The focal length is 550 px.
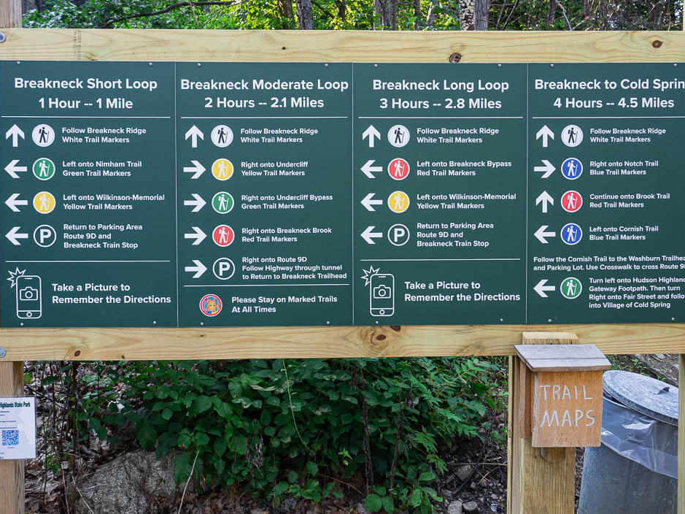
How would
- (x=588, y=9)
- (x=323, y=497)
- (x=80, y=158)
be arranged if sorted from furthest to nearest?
(x=588, y=9), (x=323, y=497), (x=80, y=158)

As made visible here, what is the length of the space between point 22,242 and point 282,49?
61.7 inches

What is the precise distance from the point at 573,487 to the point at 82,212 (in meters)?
2.73

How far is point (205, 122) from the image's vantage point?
2685 mm

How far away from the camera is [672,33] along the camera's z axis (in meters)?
2.71

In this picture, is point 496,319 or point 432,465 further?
point 432,465

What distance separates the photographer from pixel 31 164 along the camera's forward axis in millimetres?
2658

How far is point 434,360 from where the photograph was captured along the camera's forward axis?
4520 mm

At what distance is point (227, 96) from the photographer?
2.68m

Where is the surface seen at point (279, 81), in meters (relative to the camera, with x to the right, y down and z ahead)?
(-0.31, -0.86, 2.69)

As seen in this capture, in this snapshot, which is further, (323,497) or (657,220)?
(323,497)

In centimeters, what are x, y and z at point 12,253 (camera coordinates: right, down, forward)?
(-159, -2, 266)

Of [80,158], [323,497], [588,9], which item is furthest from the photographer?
[588,9]

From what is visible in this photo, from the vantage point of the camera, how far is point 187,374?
364 cm

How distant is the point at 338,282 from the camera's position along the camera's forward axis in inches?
107

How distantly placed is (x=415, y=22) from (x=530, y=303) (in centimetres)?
497

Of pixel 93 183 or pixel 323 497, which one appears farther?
pixel 323 497

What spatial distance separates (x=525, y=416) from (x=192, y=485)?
2399mm

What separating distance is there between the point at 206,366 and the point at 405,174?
2131mm

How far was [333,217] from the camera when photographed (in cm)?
271

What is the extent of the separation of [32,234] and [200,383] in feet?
4.86

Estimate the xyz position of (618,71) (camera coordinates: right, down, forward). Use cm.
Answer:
(136, -91, 269)

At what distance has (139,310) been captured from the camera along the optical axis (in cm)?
269
